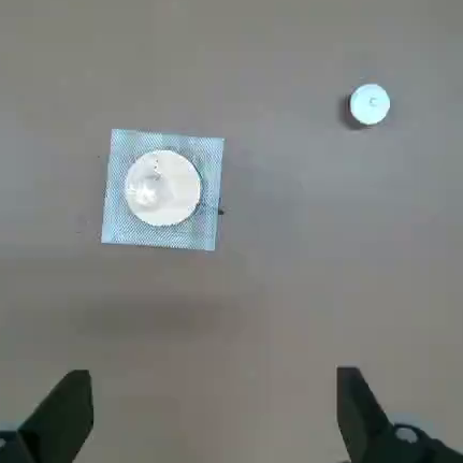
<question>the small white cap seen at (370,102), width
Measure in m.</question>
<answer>0.052 meters, roughly.</answer>
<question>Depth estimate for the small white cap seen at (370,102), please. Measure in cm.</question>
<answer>Looks like 55.1 centimeters.</answer>
